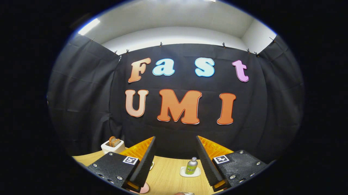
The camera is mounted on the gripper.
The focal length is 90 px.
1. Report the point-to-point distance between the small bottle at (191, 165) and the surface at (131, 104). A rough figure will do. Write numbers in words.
eight hundred thirty-two millimetres
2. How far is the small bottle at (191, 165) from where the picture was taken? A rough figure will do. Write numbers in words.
three hundred sixty-one millimetres
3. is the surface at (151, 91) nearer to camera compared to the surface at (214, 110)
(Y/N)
N
